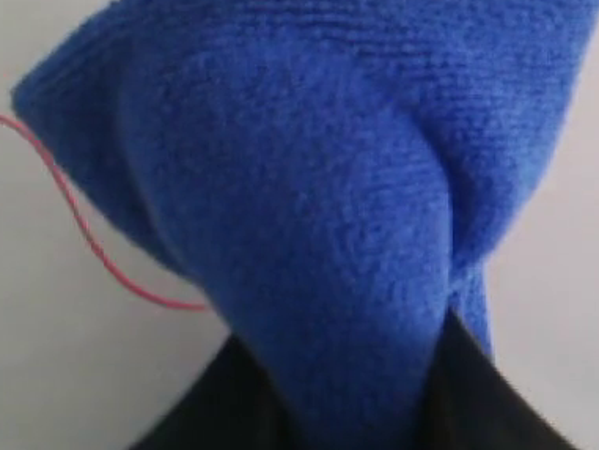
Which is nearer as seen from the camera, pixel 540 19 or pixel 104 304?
pixel 540 19

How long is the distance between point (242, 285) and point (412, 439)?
2.5 cm

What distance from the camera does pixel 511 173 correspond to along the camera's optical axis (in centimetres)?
9.1

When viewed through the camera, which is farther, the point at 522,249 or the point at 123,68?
the point at 522,249

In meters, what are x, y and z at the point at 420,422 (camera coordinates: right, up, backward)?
(0.014, -0.022, -0.090)

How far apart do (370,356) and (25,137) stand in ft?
0.37

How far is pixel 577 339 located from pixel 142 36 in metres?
0.14

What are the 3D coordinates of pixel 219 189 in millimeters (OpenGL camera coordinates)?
(-8, 4, -81)

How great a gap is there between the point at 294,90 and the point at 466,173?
0.076ft

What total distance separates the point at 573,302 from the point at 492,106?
11.1 centimetres

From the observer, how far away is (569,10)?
0.09 m

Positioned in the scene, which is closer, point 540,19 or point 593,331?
point 540,19

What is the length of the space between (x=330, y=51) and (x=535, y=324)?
0.12 m

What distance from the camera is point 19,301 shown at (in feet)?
0.55

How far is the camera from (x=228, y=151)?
0.08 meters

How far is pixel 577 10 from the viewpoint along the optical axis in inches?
3.50

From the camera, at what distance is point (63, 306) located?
16.9cm

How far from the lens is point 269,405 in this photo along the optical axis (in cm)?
8.5

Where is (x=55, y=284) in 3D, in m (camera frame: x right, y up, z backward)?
(-0.050, -0.012, -0.169)

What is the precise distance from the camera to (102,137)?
0.302 feet

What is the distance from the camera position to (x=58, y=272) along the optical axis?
6.66 inches
